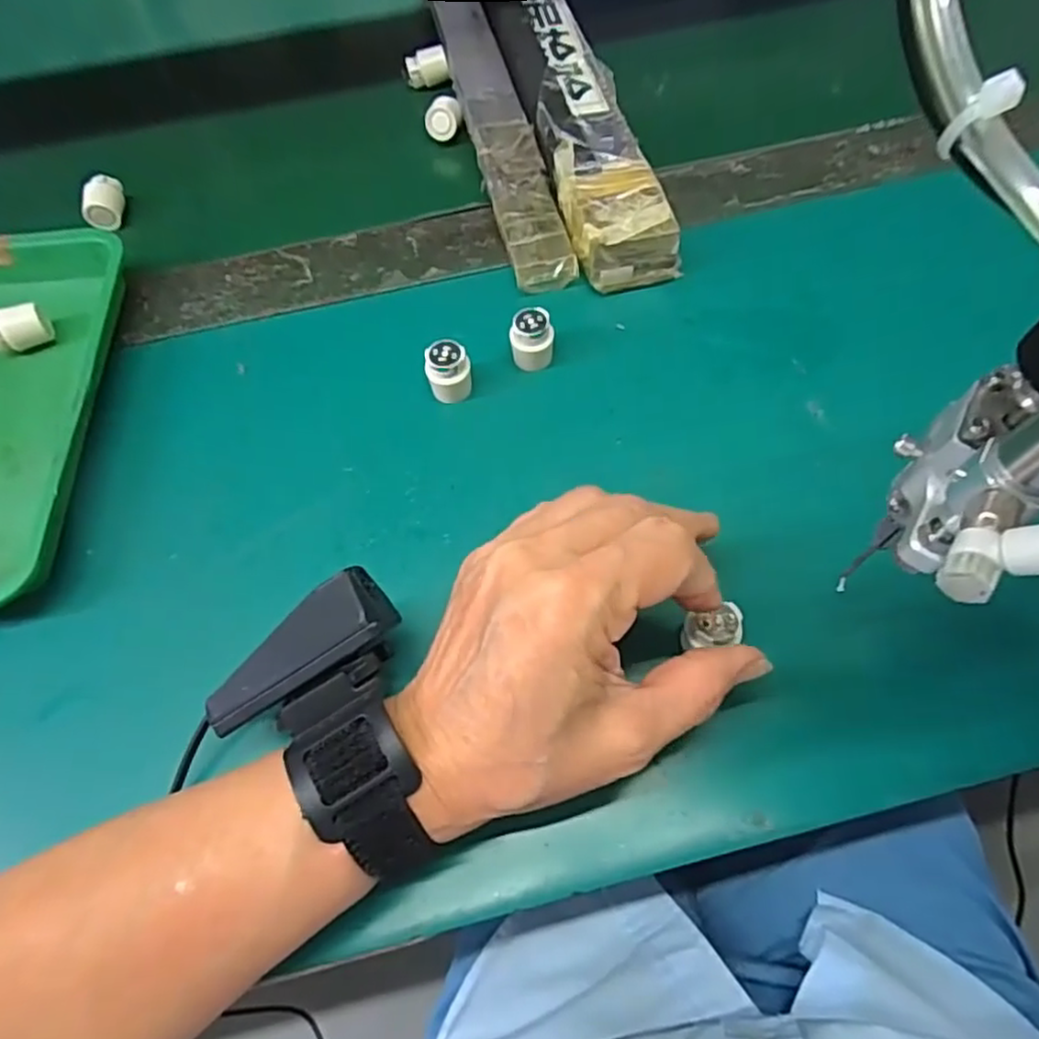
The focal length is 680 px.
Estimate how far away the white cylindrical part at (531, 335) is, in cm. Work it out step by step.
Endpoints: (531, 306), (531, 372)
Real span: about 3.3 cm
Span in pixels = 372 - 306 = 66 px
Depth = focal length * real span / span in pixels = 680 * 3.3 / 66 = 34.0 cm
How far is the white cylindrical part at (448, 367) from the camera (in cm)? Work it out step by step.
Endpoints: (448, 338), (448, 404)
Real span: about 3.2 cm
Span in pixels = 404 - 338 = 66 px
Depth = focal length * real span / span in pixels = 680 * 3.2 / 66 = 33.0 cm
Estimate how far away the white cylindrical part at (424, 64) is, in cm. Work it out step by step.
Endpoints: (406, 73), (448, 63)
Real span: about 2.9 cm
Span in pixels = sqrt((448 - 406)^2 + (73 - 63)^2) = 43 px
Depth = focal length * real span / span in pixels = 680 * 2.9 / 43 = 45.9 cm
